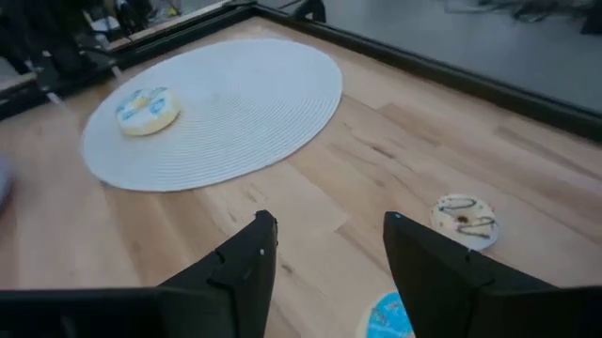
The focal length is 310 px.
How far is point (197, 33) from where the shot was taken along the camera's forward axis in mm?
604

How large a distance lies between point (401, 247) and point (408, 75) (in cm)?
37.6

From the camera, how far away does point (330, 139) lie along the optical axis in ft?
1.129

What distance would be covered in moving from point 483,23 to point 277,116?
2145 millimetres

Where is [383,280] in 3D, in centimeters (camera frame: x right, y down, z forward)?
(5.9, 8.1, 22.5)

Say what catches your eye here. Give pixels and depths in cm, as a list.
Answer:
- cream donut (463,221): 23.2 cm
- blue donut (390,314): 18.1 cm
- blue-and-white iced donut (149,111): 38.4 cm

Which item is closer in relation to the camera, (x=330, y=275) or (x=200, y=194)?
(x=330, y=275)

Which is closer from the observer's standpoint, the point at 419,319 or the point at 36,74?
the point at 419,319

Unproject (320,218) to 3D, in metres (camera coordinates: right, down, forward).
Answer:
(0.015, 0.043, 0.272)

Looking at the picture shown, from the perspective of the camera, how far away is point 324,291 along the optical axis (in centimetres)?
22.5

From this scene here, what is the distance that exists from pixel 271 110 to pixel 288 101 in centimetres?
2.7

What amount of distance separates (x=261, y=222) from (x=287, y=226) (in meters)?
0.177

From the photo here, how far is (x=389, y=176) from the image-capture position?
0.295m

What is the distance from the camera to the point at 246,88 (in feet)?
1.458

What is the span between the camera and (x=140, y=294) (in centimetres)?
3.5

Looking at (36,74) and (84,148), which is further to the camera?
(36,74)

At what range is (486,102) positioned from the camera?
1.150 feet

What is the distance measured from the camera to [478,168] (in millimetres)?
286
